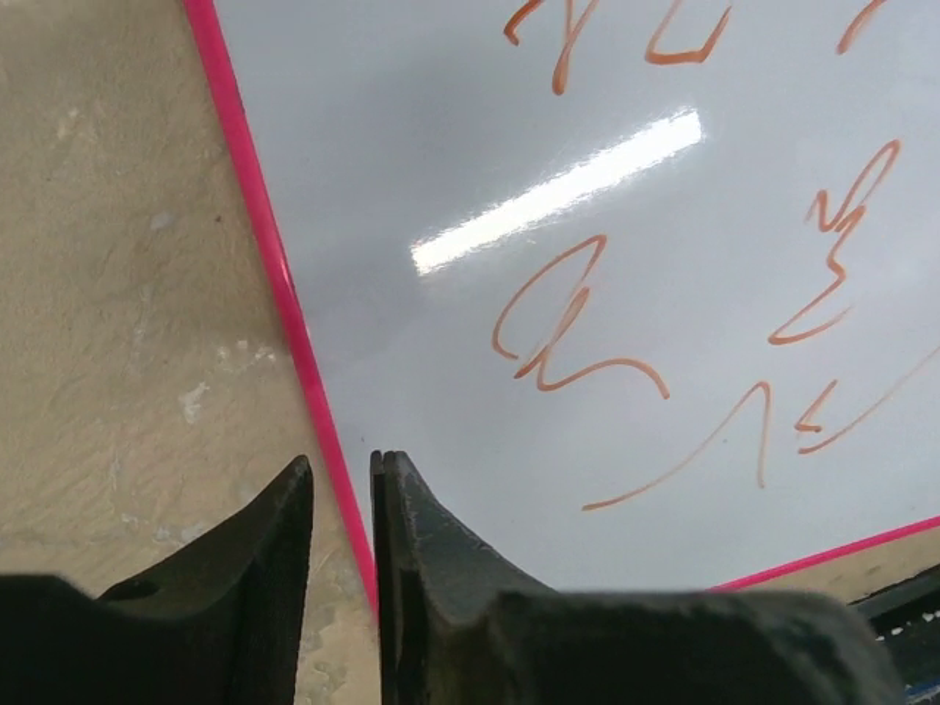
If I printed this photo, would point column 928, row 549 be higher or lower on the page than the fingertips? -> Point column 928, row 549 is lower in the photo.
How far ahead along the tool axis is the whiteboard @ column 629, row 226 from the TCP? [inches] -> That'd be 2.3 inches.
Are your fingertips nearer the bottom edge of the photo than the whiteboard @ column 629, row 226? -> Yes.
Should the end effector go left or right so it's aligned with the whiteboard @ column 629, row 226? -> Looks like right.
